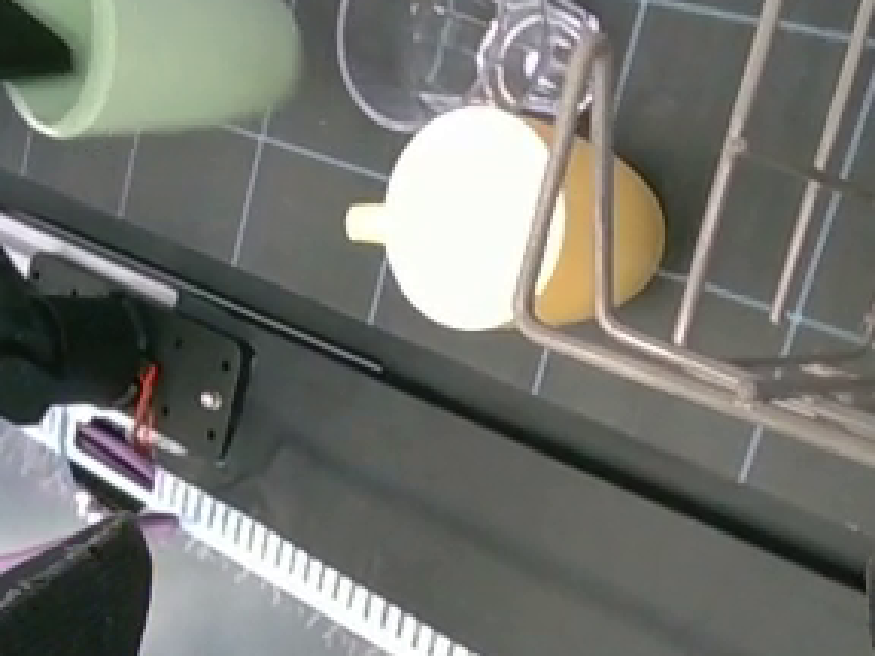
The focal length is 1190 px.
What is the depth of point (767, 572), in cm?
48.1
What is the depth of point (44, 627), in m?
0.117
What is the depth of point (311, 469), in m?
0.622
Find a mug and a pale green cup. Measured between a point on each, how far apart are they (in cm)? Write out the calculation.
Mug: pixel (451, 223), depth: about 43.9 cm
Pale green cup: pixel (180, 44), depth: about 46.9 cm
Offset across the image: about 13.3 cm
Depth offset = 46.9 - 43.9 = 3.0 cm
Total distance = sqrt(offset across the image^2 + depth offset^2) = sqrt(13.3^2 + 3.0^2) = 13.6 cm
